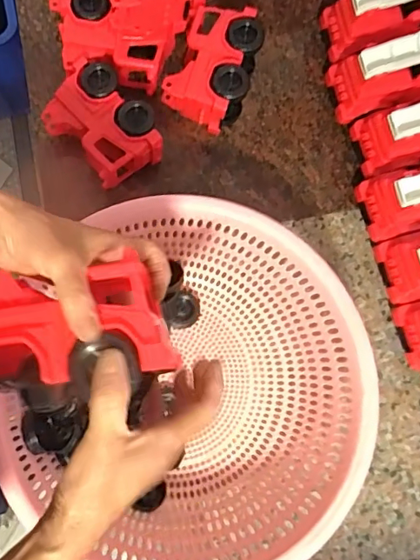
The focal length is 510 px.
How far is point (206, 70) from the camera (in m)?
0.653
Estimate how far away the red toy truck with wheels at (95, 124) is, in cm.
67.3
